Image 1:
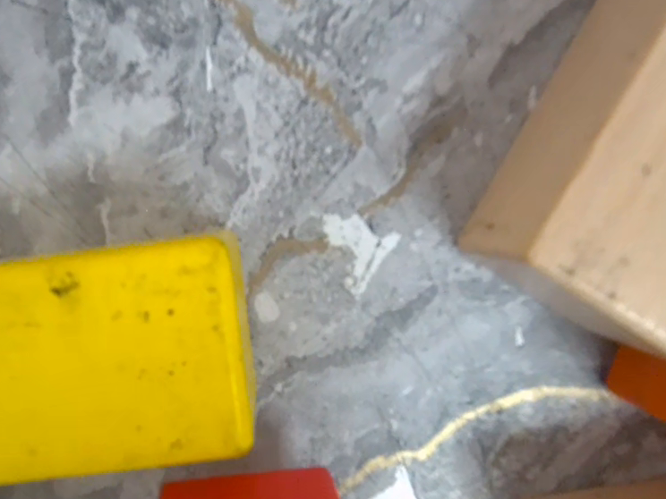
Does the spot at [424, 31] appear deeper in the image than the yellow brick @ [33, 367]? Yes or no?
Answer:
Yes
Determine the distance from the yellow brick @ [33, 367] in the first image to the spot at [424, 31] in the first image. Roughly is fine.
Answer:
77 mm
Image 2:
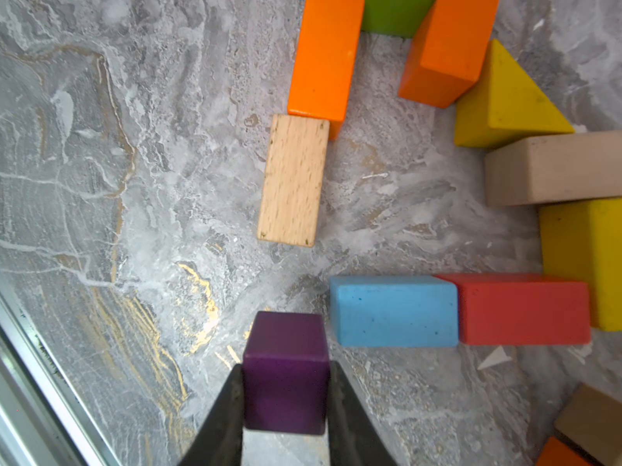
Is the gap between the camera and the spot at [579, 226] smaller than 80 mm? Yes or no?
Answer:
No
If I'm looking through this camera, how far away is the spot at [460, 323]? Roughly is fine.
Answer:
136 mm
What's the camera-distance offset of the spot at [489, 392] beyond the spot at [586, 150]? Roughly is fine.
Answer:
27 mm
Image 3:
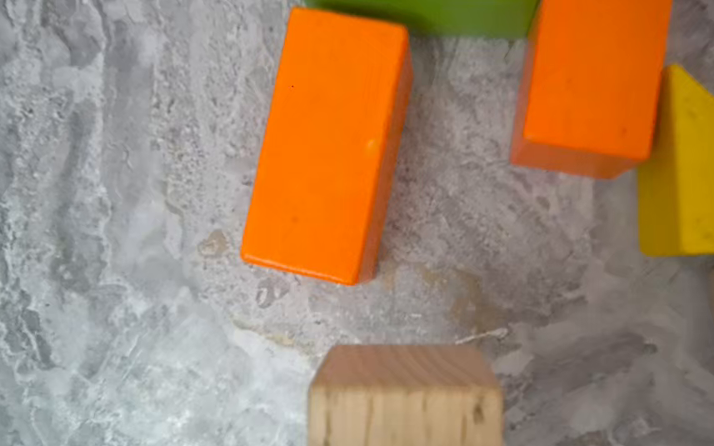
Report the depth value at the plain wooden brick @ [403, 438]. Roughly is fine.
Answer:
79 mm
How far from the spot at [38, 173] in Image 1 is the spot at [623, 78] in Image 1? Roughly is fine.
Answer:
87 mm
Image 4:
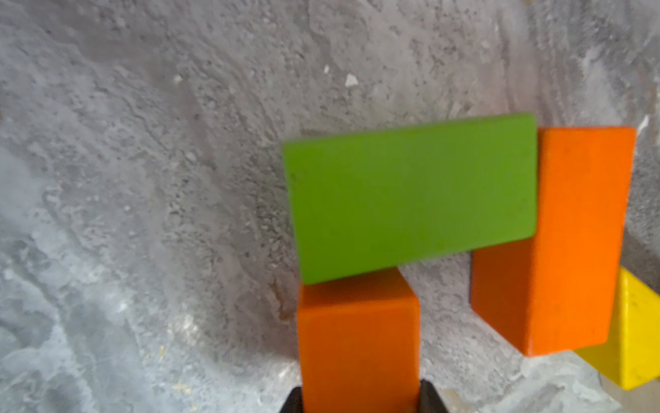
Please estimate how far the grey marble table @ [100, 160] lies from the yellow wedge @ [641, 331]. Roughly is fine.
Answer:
161 mm
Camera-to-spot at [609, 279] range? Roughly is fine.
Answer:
87 mm
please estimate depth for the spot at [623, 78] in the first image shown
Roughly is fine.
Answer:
82 mm
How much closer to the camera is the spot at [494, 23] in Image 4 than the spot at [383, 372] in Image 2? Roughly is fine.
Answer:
62 mm
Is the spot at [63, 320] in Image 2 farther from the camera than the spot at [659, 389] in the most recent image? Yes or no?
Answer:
Yes
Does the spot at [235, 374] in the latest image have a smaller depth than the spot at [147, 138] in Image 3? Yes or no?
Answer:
Yes
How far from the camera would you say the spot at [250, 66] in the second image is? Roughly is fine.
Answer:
155 mm
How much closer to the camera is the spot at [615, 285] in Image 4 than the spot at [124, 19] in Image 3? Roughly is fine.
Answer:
85 mm
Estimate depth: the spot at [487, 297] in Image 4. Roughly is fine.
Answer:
103 mm
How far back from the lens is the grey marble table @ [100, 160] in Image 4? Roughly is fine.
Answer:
90 mm
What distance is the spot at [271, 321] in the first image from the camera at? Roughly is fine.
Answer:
105 mm
